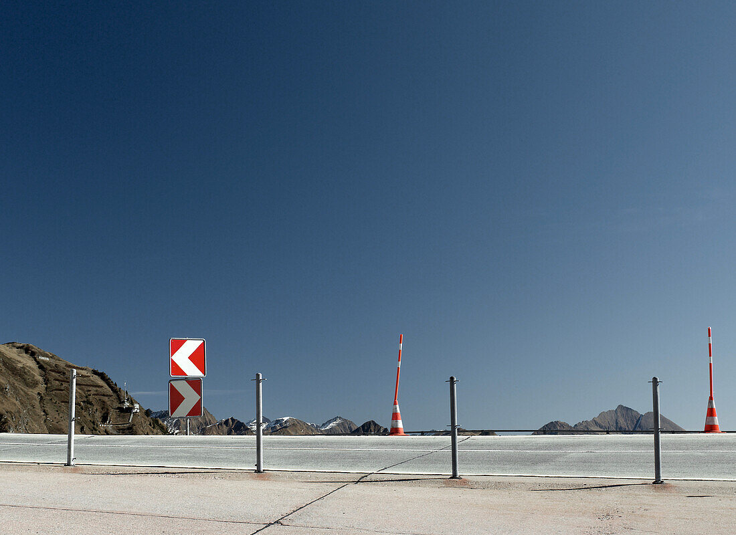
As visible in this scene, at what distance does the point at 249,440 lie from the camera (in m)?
15.2

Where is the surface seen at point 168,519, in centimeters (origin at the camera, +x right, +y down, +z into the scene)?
(-188, 237, 634)

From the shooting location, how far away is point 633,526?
593cm

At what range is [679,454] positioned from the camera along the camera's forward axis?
10836 mm

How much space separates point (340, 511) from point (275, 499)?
0.95 metres

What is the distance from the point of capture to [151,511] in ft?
21.9

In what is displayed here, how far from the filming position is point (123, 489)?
26.7 ft

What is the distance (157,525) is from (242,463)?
522 cm

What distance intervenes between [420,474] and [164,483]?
3414mm

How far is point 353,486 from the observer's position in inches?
326

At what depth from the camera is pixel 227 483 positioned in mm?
8633

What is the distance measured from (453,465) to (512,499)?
151 cm

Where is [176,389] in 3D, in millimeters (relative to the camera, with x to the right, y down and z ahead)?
(-3135, 2004, 11047)

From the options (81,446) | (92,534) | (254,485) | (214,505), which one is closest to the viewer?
(92,534)

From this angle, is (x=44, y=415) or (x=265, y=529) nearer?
(x=265, y=529)

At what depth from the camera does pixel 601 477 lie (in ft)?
28.8

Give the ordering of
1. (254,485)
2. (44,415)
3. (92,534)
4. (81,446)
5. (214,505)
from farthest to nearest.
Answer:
(44,415) > (81,446) > (254,485) > (214,505) > (92,534)

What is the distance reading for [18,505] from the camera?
6.95 metres

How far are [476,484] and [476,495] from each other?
0.82 m

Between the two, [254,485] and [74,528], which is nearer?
[74,528]

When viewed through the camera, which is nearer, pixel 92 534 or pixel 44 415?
pixel 92 534

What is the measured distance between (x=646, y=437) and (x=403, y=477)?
23.6 feet

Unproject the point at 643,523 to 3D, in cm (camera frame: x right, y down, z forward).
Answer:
(248, 230, 605)
